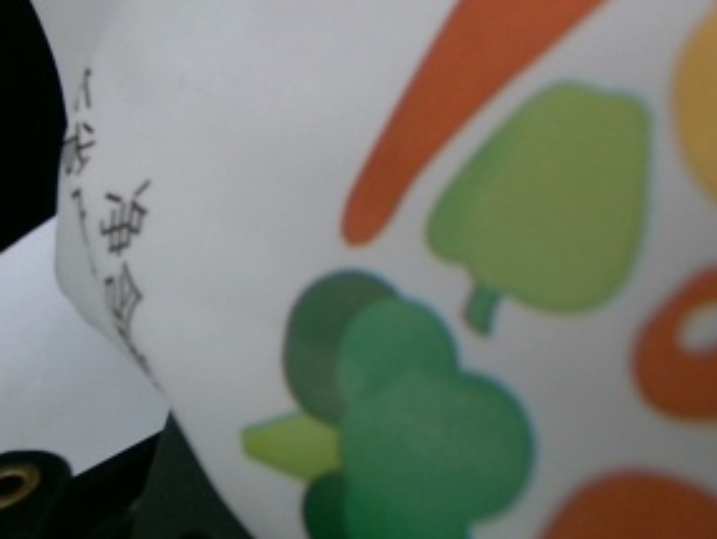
[INFO] lens-to-spot at pixel (33,333) distance: 0.284 m.
[INFO] estimated depth of the spot at pixel (31,333): 0.284 m.
[INFO] depth to the spot at pixel (71,452): 0.218 m.
